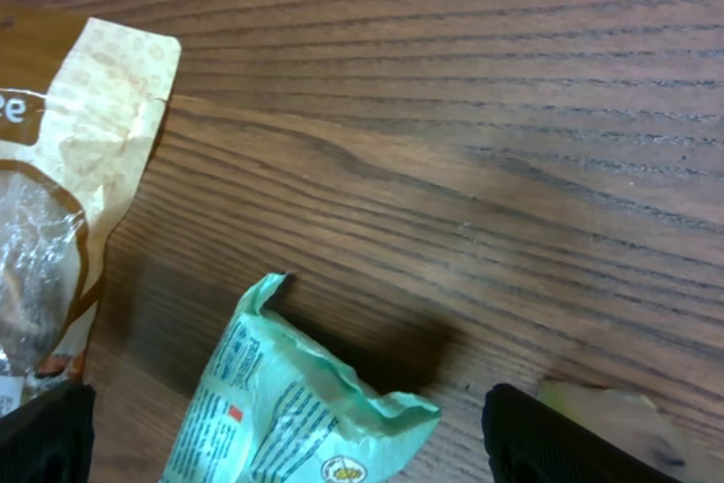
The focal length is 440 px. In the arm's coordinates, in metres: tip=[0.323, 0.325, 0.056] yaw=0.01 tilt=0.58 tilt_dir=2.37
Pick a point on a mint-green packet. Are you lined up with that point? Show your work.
Mint-green packet: at (289, 427)
Going straight down, the gripper lands at: (377, 339)
Error right in the picture ~ -0.015 m
Error up in the picture ~ -0.019 m
Picture right, in the arm's axes = (cos(yaw), sin(yaw)) = (cos(0.01), sin(0.01)) = (1.000, 0.010)
Picture up, in the arm's axes = (-sin(yaw), cos(yaw)) = (-0.010, 1.000)
Move = error right * picture right + error up * picture up = -0.015 * (1.000, 0.010) + (-0.019) * (-0.010, 1.000) = (-0.015, -0.019) m
New position = tip + move = (0.323, 0.325) + (-0.015, -0.019) = (0.308, 0.306) m
Distance to move = sqrt((-0.015)**2 + (-0.019)**2) = 0.024 m
Lined up (within 0.02 m)? 0.024 >= 0.02, so no
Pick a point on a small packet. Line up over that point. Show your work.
Small packet: at (19, 89)
Going straight down, the gripper lands at: (377, 339)
Error right in the picture ~ -0.138 m
Error up in the picture ~ 0.094 m
Picture right, in the arm's axes = (cos(yaw), sin(yaw)) = (cos(0.01), sin(0.01)) = (1.000, 0.010)
Picture up, in the arm's axes = (-sin(yaw), cos(yaw)) = (-0.010, 1.000)
Move = error right * picture right + error up * picture up = -0.138 * (1.000, 0.010) + 0.094 * (-0.010, 1.000) = (-0.139, 0.093) m
New position = tip + move = (0.323, 0.325) + (-0.139, 0.093) = (0.184, 0.418) m
Distance to move = sqrt((-0.139)**2 + 0.093**2) = 0.167 m
Lined up before moving (within 0.02 m)? 0.167 >= 0.02, so no
